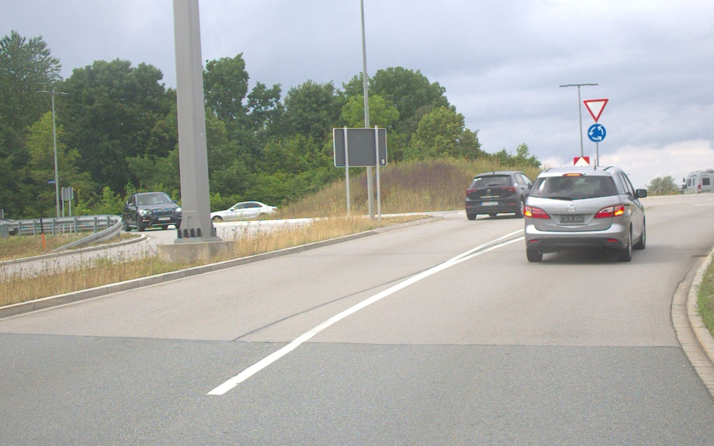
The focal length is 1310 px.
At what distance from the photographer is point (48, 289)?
16.7m

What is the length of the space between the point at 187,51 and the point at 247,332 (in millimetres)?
11780

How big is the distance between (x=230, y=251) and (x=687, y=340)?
41.8 ft

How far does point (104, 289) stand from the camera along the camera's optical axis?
59.0ft

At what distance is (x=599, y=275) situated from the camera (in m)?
20.2

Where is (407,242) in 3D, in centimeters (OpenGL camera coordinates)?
(113, -43, -2950)

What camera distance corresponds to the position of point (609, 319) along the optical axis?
14626mm

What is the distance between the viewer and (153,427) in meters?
8.55

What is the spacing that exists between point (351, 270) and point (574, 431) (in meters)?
13.4

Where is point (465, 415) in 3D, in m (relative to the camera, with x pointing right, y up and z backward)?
(0.73, -1.30, -8.92)

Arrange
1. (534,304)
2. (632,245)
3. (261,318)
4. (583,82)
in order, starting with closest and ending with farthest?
1. (261,318)
2. (534,304)
3. (632,245)
4. (583,82)

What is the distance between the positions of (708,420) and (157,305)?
8.99m

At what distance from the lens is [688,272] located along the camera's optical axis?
20.3 meters

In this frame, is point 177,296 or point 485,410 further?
point 177,296

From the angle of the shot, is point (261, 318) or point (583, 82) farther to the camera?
point (583, 82)

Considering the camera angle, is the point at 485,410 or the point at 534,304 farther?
the point at 534,304

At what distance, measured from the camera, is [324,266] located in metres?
22.8

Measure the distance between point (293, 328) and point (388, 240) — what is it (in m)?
16.3

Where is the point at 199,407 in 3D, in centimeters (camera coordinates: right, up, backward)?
(-112, -130, -933)

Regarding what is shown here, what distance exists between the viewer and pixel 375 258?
80.4ft

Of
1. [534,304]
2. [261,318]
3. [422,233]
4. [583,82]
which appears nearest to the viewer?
[261,318]

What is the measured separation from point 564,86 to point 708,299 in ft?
84.6

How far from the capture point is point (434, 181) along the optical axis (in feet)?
202
